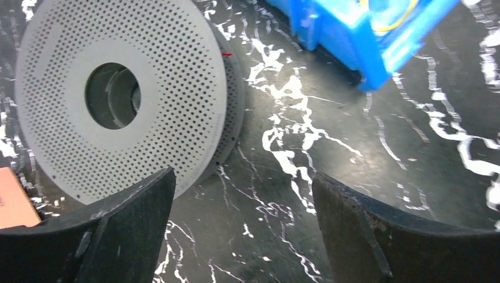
If the gripper were to line up with the small orange compartment box seen at (17, 212), would it shift left or right? Left.
Operator question: is the grey spool seen at (101, 147) to the gripper's left in this view? (Y/N) Y.
How far across, left or right, is the blue bin seen at (330, 23) from the jaws? Right 5 centimetres.
Quick check: fingertips to the grey spool seen at (101, 147), along the approach axis, how far? About 5 centimetres.
